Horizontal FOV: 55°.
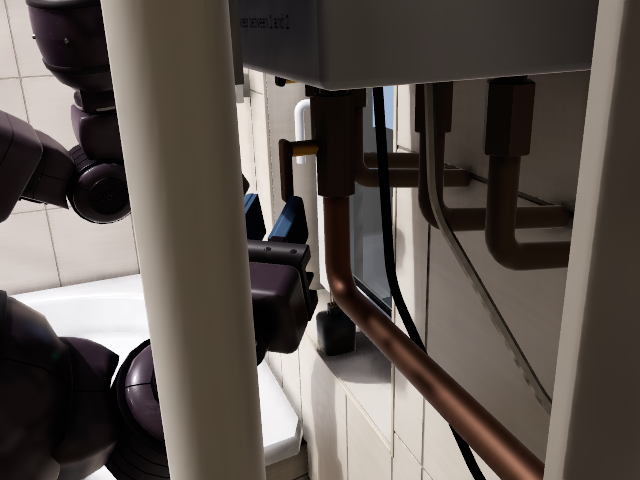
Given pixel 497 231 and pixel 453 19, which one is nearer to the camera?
pixel 453 19

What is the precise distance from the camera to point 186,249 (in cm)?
14.2

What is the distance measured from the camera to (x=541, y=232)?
51.3 cm

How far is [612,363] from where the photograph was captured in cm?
16.3

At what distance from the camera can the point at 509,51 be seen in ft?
0.691

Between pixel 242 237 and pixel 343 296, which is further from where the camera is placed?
pixel 343 296

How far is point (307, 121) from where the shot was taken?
50.50 inches

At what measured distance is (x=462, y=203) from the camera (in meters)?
0.619

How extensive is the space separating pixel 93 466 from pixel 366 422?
0.714 m

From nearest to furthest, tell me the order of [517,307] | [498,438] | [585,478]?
[585,478] < [498,438] < [517,307]

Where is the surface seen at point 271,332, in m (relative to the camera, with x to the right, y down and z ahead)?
(-0.030, 0.058, 0.382)

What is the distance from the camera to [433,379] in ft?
1.241

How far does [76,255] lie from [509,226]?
1.918 meters

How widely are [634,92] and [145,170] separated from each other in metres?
0.114

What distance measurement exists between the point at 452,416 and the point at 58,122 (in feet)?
6.018

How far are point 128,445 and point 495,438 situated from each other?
0.189m

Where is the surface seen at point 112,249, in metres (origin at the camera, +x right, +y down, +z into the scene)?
(-0.701, 0.032, 2.076)

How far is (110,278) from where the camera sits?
2.105 metres

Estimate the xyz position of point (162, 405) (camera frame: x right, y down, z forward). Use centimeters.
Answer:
(-4.2, 4.4, 16.2)

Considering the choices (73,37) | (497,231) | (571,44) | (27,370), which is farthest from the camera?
(73,37)

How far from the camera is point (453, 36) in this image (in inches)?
7.93

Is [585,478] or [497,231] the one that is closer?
[585,478]

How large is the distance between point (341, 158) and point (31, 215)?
174.5 centimetres
